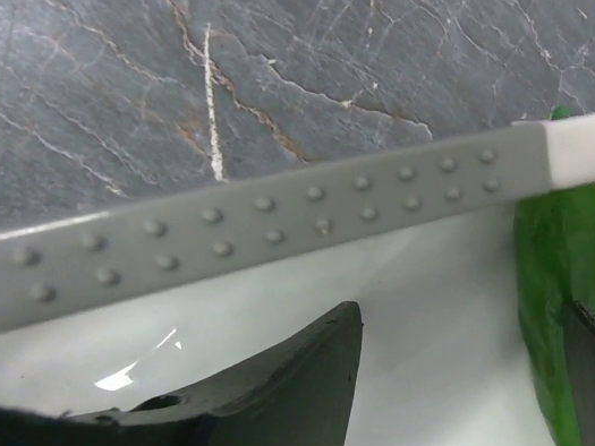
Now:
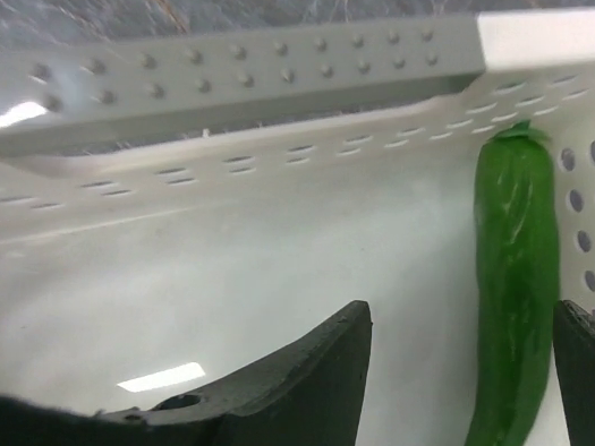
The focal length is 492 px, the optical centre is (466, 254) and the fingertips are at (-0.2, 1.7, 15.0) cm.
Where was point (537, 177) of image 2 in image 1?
[585, 210]
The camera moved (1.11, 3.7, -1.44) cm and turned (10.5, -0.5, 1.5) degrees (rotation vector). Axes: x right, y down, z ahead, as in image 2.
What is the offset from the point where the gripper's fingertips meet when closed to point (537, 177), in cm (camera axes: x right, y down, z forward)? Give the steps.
Same point in image 1: (585, 210)
Lens distortion: small
Without the rotation = (585, 210) rotated by (-10.5, 0.5, -1.5) degrees = (590, 297)
Shift in y = 297 - 177 = 120 px
Pixels from centre = 297 - 254 = 43 px
Depth = (focal length * move down - pixels from centre * move ahead) / shift = (492 * 3.7 - 43 * (-1.44)) / 120 = (1820.4 - (-61.92)) / 120 = 1882.32 / 120 = 15.7 cm
Right of the camera = (x - centre x) * depth / focal length = (537 - 466) * 15.7 / 492 = 2.3 cm
Down from the camera = (y - centre y) * depth / focal length = (177 - 254) * 15.7 / 492 = -2.5 cm
From the fingertips = (right, down, depth) - fingertips = (2.3, -2.5, 15.7) - (-0.2, 1.7, 15.0) = (2.5, -4.2, 0.7) cm
Would closing now pinch that exact spot? no
